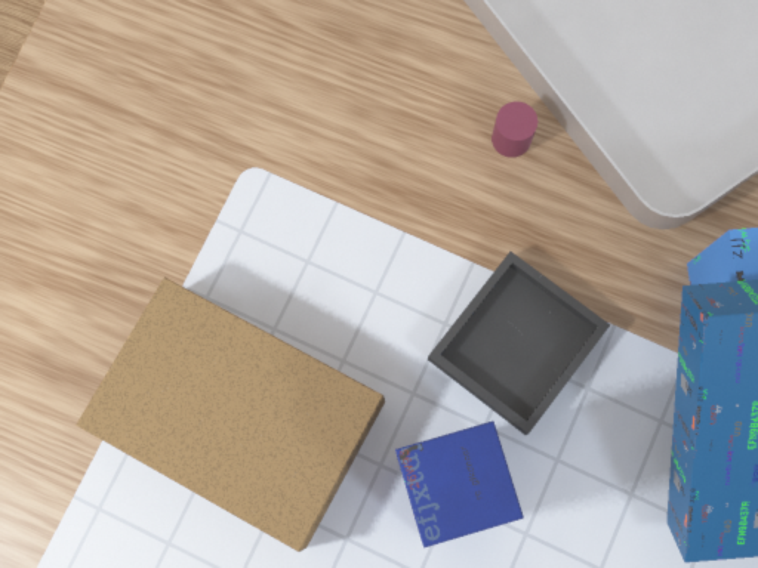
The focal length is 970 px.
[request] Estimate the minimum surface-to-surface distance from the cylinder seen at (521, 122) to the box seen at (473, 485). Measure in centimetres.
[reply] 16.7 centimetres.
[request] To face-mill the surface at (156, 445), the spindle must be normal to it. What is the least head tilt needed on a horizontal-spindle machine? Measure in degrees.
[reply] 90°.
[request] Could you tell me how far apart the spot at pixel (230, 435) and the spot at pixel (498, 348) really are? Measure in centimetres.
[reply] 15.9 centimetres.
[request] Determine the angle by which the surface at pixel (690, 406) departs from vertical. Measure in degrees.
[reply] 1°.
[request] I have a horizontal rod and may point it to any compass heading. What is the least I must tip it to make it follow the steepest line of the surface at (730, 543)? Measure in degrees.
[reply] 38°.
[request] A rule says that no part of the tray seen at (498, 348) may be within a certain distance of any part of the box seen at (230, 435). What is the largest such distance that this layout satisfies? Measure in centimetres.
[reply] 3.4 centimetres.
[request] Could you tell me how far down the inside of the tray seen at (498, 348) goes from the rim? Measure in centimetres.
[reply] 1.1 centimetres.
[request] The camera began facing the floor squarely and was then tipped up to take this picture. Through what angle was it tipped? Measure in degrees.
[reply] 12°.
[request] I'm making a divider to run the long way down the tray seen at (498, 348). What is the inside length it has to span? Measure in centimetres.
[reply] 6.8 centimetres.
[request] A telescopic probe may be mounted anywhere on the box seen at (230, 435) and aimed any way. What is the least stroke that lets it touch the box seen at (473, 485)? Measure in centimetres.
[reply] 2.1 centimetres.
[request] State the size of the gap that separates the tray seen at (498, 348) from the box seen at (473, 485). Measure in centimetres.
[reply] 1.6 centimetres.
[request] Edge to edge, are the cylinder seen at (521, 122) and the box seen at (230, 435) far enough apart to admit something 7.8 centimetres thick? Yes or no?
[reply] Yes.
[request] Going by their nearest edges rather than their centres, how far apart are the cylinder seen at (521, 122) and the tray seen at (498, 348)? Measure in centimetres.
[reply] 6.2 centimetres.
